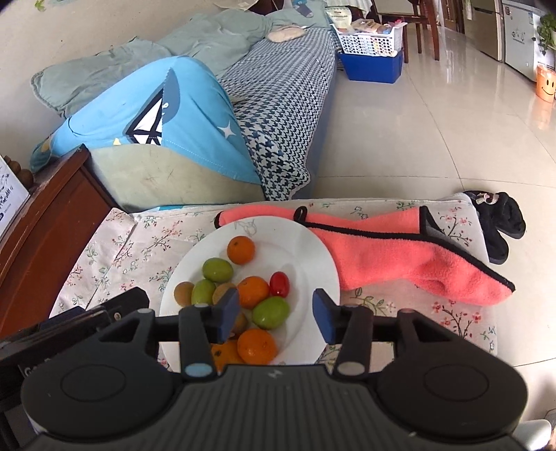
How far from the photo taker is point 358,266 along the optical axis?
22.8 centimetres

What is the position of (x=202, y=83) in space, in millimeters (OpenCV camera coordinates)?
(-91, -191, 279)

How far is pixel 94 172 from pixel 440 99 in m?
1.56

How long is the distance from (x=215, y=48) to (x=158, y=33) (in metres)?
0.34

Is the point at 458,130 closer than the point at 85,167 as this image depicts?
No

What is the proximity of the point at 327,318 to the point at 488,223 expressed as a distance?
26.31 inches

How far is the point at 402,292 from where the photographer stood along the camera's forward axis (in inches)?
9.05

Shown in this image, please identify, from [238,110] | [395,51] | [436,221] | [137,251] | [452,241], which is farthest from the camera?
[395,51]

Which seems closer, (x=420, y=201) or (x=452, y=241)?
(x=452, y=241)

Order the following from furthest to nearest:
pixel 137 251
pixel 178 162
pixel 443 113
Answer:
pixel 443 113, pixel 137 251, pixel 178 162

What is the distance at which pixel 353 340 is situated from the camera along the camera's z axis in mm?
70

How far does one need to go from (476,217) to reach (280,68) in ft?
2.44

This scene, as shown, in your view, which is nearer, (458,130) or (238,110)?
(238,110)

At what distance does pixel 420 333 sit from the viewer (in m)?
0.07

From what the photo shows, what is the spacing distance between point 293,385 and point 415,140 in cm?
109.5

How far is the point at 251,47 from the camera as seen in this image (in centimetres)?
119.2

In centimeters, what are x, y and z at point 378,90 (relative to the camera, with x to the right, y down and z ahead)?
(62.1, -84.6, 127.3)

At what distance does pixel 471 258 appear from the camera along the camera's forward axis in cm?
17.4

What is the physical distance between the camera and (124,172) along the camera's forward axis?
0.41 metres

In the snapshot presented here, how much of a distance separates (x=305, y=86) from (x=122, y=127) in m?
0.61

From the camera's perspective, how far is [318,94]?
0.86 m

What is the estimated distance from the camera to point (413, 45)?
5.759 ft

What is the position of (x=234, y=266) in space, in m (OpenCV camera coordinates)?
(-0.045, 0.039, 0.294)
